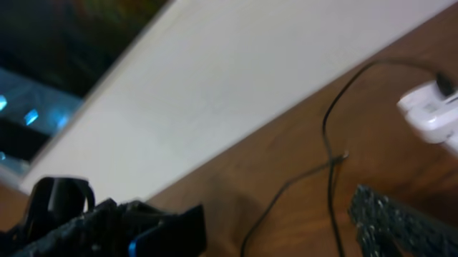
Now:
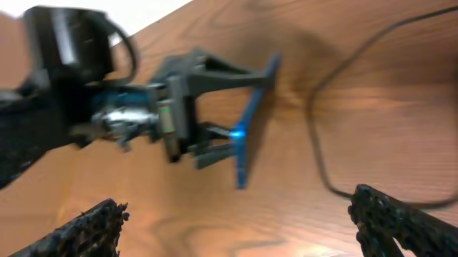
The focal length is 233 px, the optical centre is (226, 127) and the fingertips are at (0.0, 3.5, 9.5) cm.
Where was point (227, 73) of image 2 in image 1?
[149, 213]
